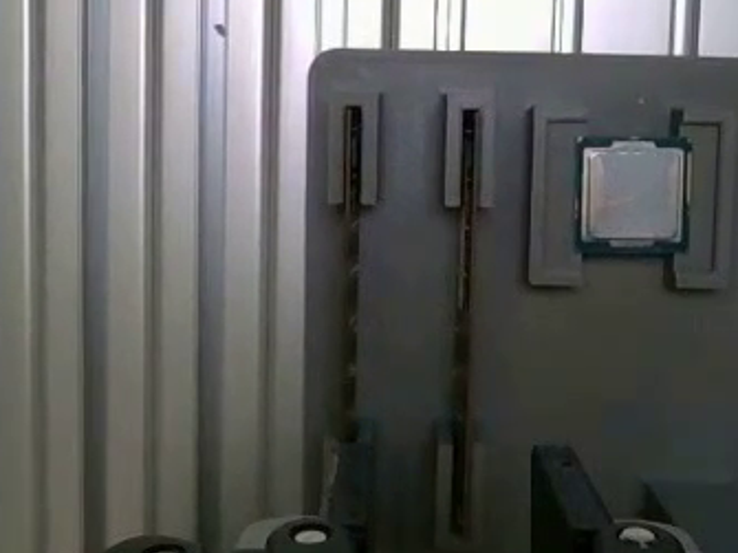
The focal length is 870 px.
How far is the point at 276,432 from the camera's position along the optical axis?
12.03 inches

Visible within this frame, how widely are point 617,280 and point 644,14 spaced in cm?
8.9

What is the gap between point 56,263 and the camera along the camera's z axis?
298mm

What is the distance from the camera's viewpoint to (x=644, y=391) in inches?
11.51

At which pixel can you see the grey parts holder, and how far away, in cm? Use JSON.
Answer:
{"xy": [609, 410], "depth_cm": 29.4}

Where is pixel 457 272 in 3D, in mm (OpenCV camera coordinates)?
(29, -2, 287)

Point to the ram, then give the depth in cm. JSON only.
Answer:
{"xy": [461, 324], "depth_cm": 28.9}

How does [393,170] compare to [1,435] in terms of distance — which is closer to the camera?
[393,170]

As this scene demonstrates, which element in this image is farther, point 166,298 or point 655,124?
point 166,298

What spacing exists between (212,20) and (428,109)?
0.078m

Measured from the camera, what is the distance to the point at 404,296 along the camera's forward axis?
289mm

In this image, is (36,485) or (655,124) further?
(36,485)

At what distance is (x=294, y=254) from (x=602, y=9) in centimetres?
13.1

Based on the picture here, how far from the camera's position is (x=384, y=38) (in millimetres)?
283

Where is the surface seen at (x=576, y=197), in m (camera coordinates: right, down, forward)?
(0.066, -0.025, 0.274)

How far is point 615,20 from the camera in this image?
27.9 centimetres

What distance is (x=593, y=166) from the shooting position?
0.270 metres

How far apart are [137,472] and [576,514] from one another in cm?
21.8

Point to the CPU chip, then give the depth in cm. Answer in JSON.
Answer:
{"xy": [633, 199], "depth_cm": 27.2}

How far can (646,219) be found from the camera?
27.3 cm
